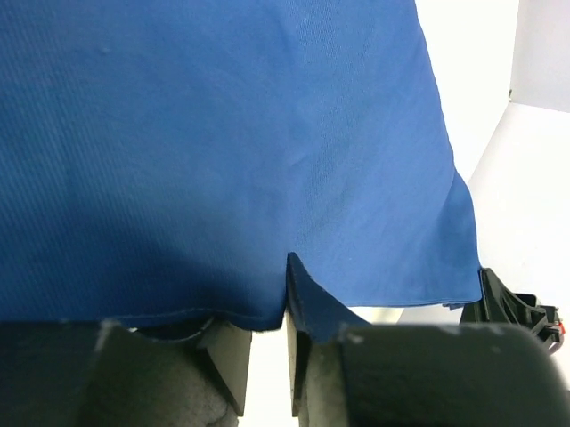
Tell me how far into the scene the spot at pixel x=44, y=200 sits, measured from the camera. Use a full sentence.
In camera coordinates, the spot at pixel x=44, y=200 has a depth of 0.083 meters.
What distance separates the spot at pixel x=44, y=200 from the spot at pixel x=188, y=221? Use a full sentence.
Going straight from the spot at pixel x=44, y=200 to the spot at pixel x=188, y=221 covers 0.036 meters.
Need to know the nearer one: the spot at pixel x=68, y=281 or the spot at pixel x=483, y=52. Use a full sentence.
The nearer to the camera, of the spot at pixel x=68, y=281 and the spot at pixel x=483, y=52, is the spot at pixel x=68, y=281.
